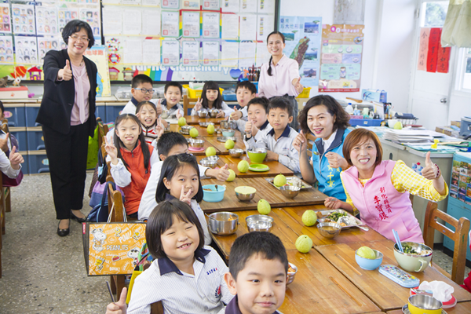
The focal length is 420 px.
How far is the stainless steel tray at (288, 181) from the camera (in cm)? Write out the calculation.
Opposite edges: (265, 178), (312, 187)
True size: about 29.1 cm
Size in pixels = sqrt((312 - 265)^2 + (187 - 178)^2) = 48 px
Depth = focal length * true size / size in pixels = 420 * 29.1 / 48 = 254.6 cm
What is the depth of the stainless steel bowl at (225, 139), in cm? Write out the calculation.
Opposite edges: (216, 139), (236, 139)
True size: about 17.7 cm
Size in pixels = 236 - 216 = 20 px
Depth = focal length * true size / size in pixels = 420 * 17.7 / 20 = 371.7 cm
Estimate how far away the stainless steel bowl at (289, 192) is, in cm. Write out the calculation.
Opposite edges: (279, 188), (299, 191)
True size: about 11.0 cm
Size in pixels = sqrt((299 - 279)^2 + (191 - 188)^2) = 20 px
Depth = focal length * true size / size in pixels = 420 * 11.0 / 20 = 231.0 cm
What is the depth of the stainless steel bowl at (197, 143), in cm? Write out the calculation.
Opposite edges: (189, 142), (204, 143)
True size: about 12.3 cm
Size in pixels = sqrt((204 - 189)^2 + (143 - 142)^2) = 15 px
Depth = focal length * true size / size in pixels = 420 * 12.3 / 15 = 344.4 cm
